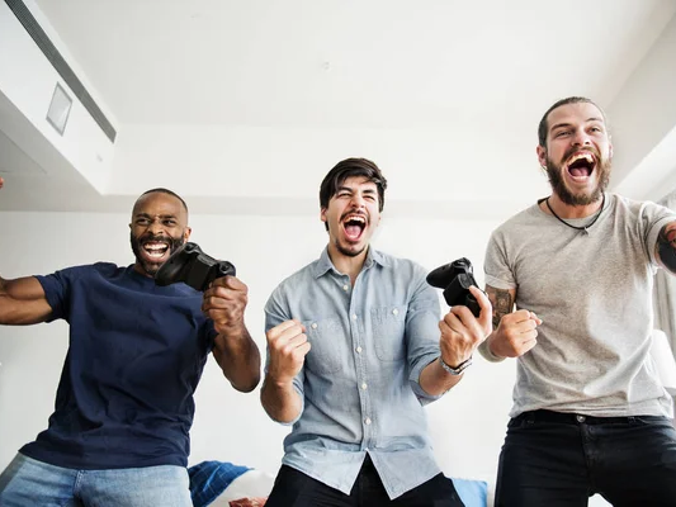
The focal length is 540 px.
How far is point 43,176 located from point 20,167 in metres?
0.14

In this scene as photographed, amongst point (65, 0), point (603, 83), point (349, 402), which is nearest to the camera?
point (349, 402)

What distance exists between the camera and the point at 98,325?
173cm

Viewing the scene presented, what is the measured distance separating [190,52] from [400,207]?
5.59 feet

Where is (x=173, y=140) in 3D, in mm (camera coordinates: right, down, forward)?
(-1197, -825, 3967)

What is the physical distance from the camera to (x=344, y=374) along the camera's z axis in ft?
5.09

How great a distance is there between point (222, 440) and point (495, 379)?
190 cm

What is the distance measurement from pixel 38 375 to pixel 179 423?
276 cm

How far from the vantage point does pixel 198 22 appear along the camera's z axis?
3.01 meters

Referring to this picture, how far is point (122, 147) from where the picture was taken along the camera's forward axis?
397 cm

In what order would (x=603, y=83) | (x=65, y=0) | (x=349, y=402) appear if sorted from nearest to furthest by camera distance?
(x=349, y=402) < (x=65, y=0) < (x=603, y=83)

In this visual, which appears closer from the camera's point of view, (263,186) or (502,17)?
(502,17)

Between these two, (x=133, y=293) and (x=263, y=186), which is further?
(x=263, y=186)

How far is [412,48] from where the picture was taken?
3.17 m

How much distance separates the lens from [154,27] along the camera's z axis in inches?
121

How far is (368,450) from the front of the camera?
1.45 metres

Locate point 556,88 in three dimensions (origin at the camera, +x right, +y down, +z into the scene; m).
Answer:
(1.42, -1.08, 3.50)

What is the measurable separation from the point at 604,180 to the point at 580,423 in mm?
699

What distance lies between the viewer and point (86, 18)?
301 centimetres

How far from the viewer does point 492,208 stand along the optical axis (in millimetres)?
3846

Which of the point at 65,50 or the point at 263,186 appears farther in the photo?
the point at 263,186

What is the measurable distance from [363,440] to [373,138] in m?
2.83

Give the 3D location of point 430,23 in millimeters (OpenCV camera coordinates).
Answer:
(510, -1267, 2980)
